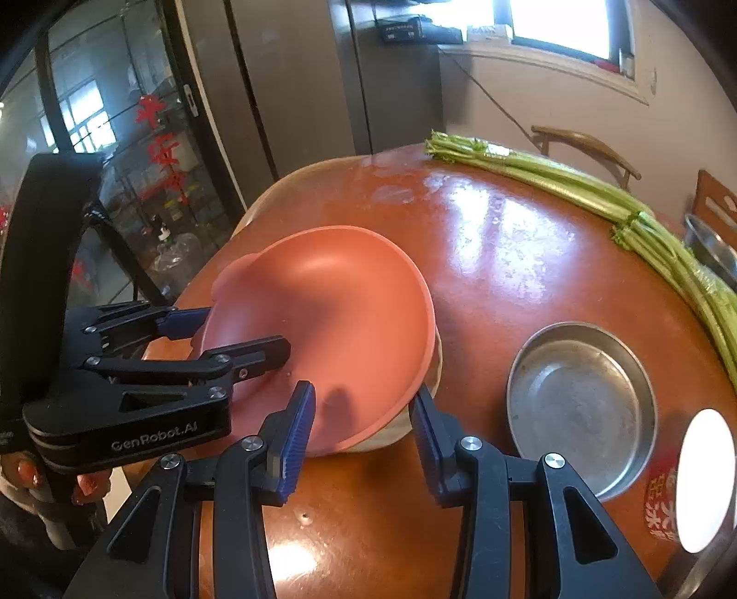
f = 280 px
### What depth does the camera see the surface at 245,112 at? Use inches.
Its depth is about 34.9 inches.

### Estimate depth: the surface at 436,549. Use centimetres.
12.1 centimetres or so.

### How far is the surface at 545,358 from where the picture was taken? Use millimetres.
It's about 186 millimetres away.

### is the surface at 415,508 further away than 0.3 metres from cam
no

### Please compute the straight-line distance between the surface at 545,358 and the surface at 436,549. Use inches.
It's about 6.2 inches.

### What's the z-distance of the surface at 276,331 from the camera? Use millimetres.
Depth: 182 millimetres.

